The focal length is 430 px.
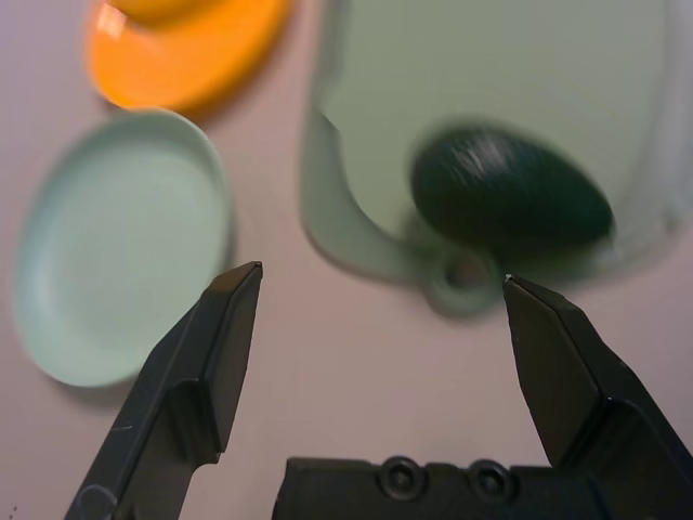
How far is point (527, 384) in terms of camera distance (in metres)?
0.107

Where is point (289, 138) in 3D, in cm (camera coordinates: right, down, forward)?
(-3.8, -8.3, 28.5)

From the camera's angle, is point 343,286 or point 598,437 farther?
point 343,286

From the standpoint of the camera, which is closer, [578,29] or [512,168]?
[512,168]

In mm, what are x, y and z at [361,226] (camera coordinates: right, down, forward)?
(9, -21, 251)

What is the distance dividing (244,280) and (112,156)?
270mm

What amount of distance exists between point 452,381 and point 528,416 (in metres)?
0.038

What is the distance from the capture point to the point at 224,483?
246 mm

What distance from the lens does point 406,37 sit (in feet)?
0.874

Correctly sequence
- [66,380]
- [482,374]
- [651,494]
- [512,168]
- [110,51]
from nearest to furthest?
[651,494] < [512,168] < [482,374] < [66,380] < [110,51]

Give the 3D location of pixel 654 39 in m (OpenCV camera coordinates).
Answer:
(0.154, -0.111, 0.211)

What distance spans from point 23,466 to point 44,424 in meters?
0.032

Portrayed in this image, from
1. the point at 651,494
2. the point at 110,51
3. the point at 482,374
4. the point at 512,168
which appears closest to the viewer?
the point at 651,494

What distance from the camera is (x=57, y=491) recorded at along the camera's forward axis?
28.8 centimetres

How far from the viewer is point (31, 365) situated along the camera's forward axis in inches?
12.79

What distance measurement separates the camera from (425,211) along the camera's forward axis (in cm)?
19.5

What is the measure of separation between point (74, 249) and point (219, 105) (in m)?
0.154

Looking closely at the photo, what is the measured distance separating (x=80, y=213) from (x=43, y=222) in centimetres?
2.5

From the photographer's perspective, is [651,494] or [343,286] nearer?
[651,494]

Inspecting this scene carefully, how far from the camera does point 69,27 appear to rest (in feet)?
1.300

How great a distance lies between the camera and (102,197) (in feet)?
1.058

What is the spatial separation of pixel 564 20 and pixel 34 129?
427 millimetres

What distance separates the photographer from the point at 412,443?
0.213 m
